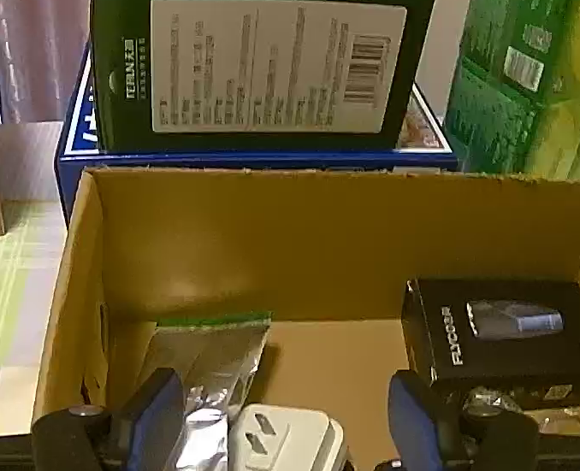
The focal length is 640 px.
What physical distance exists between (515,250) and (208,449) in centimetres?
23.7

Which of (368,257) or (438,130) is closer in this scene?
(368,257)

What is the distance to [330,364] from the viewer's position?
1.351 feet

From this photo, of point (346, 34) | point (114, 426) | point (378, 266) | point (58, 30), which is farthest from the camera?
point (58, 30)

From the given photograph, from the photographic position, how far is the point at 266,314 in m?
0.388

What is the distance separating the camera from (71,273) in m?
0.284

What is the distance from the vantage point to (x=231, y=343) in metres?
0.373

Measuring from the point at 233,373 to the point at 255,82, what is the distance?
175 mm

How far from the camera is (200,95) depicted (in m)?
0.385

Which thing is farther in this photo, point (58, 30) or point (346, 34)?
point (58, 30)

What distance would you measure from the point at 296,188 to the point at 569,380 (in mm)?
213

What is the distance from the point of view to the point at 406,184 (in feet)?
1.179

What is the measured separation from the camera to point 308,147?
42.4 cm

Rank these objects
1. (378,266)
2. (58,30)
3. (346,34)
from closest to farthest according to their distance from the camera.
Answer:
(346,34) < (378,266) < (58,30)

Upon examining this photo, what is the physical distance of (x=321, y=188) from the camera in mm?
355

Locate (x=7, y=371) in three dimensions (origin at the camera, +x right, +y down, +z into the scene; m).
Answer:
(-0.182, 0.088, 0.378)

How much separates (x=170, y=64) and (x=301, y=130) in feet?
0.320

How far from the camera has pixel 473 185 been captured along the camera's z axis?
14.34 inches

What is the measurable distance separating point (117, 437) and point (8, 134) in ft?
1.750

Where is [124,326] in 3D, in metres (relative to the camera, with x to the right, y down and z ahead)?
(-0.110, 0.060, 0.412)

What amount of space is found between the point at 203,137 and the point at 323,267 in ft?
0.371

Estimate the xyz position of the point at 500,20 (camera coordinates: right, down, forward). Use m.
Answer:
(0.155, -0.158, 0.433)
